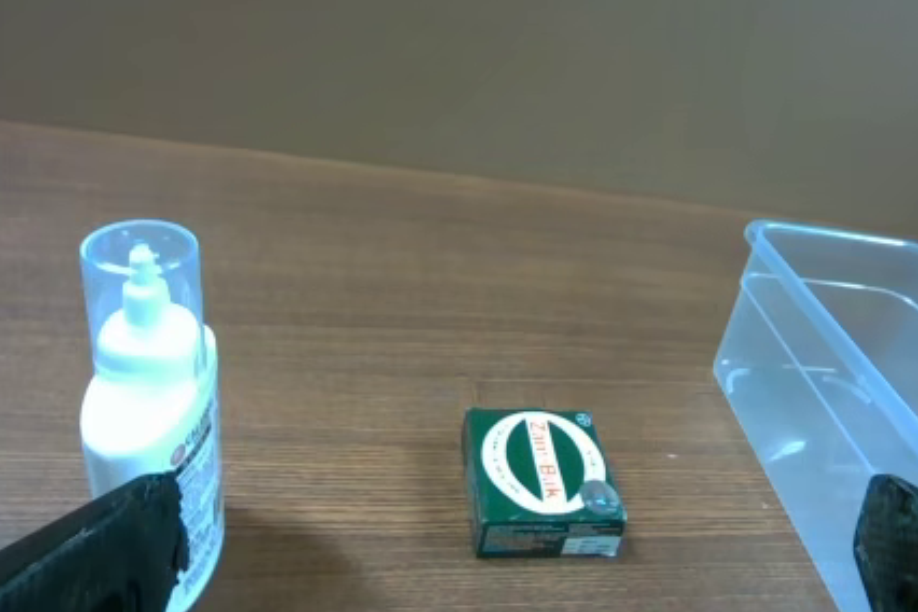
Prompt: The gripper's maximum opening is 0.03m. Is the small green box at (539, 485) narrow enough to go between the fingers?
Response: No.

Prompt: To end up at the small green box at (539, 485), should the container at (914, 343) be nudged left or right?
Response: Left.

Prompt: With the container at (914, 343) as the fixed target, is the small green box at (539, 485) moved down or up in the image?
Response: Up.

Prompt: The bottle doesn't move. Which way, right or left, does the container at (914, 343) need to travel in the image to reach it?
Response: Left.

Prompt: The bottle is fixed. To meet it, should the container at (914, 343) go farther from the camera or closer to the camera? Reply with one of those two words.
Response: Closer.

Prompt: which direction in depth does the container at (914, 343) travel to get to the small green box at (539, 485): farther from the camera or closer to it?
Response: Closer.

